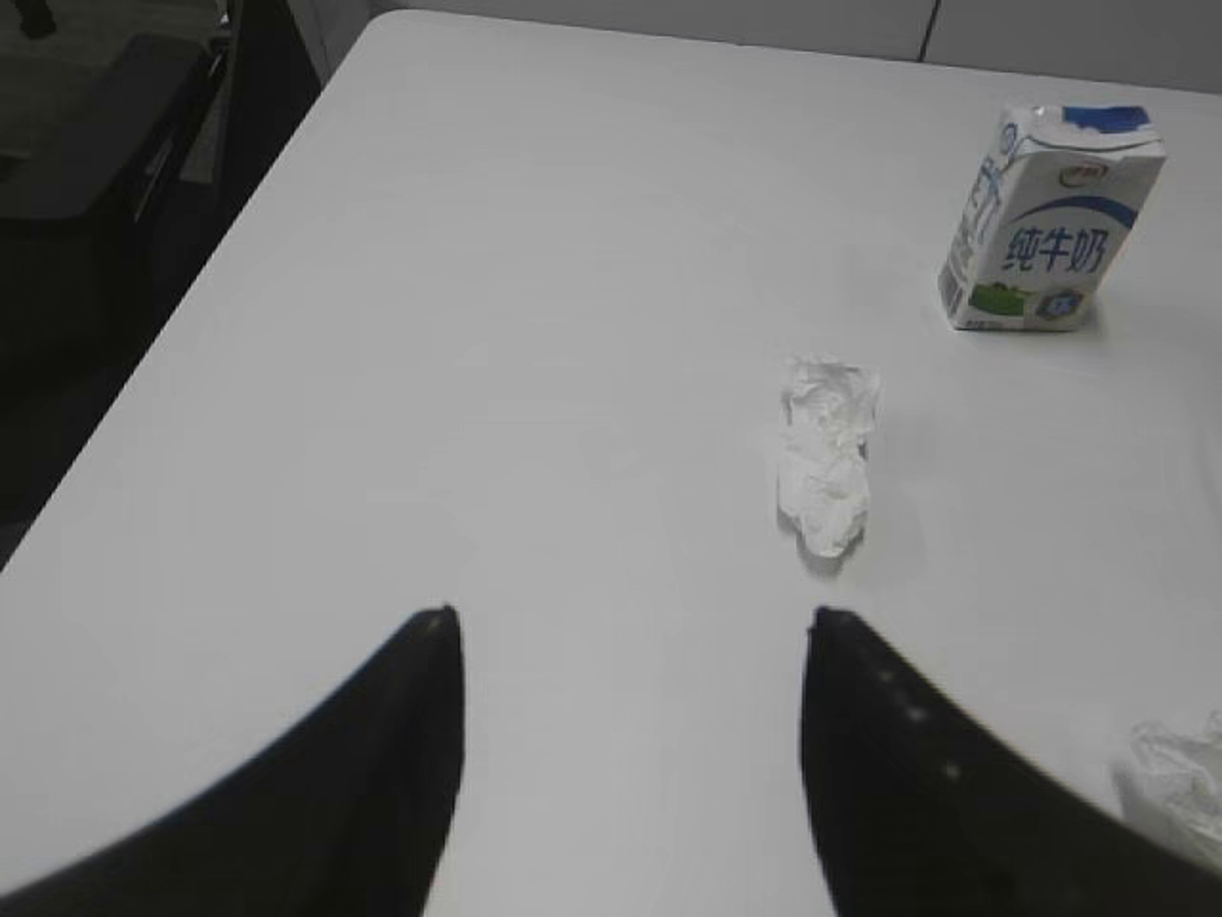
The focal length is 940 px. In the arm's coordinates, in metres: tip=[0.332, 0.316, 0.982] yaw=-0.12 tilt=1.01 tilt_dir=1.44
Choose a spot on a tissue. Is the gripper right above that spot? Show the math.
Tissue: pixel (829, 392)
Going straight down, the gripper lands: below the image
Offset right in the image ~ 0.094 m
Offset up in the image ~ 0.211 m
Image right, in the arm's axes = (cos(yaw), sin(yaw)) = (cos(-0.12), sin(-0.12)) = (0.993, -0.120)
Image up, in the arm's axes = (-sin(yaw), cos(yaw)) = (0.120, 0.993)
Move = offset right * image right + offset up * image up = 0.094 * (0.993, -0.120) + 0.211 * (0.120, 0.993) = (0.119, 0.198) m
Target = tip + move = (0.332, 0.316) + (0.119, 0.198) = (0.451, 0.514) m
Length of the move = sqrt(0.119**2 + 0.198**2) = 0.231 m
Lined up (within 0.02 m)? 0.231 >= 0.02, so no
